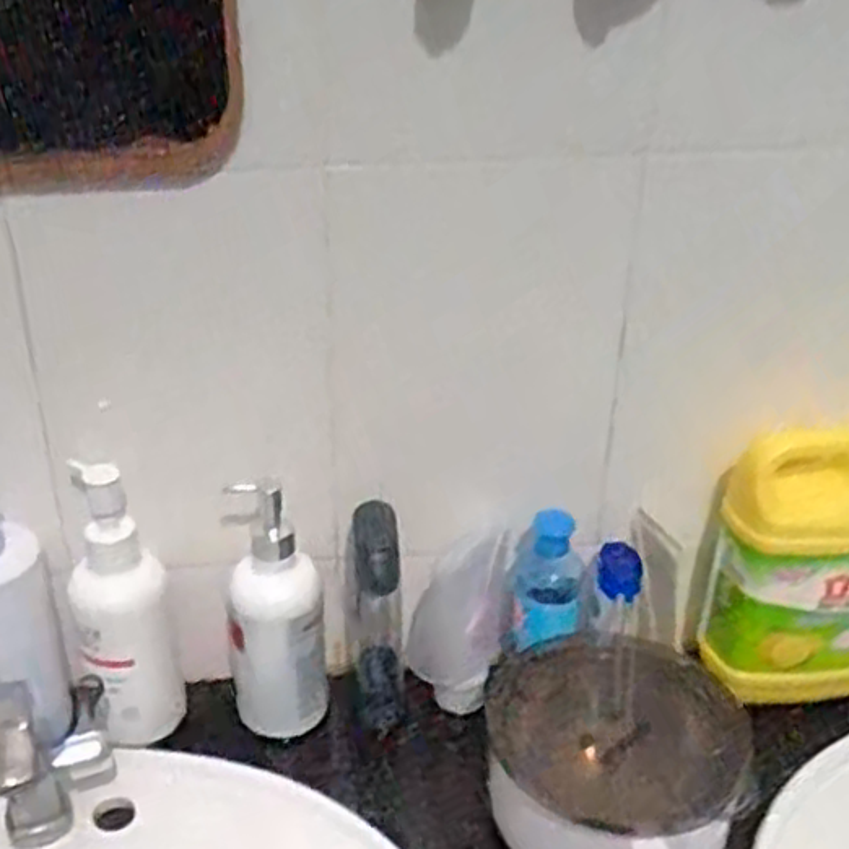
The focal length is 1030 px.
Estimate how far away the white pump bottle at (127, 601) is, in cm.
71.2
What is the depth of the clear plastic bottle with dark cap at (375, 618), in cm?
73.8
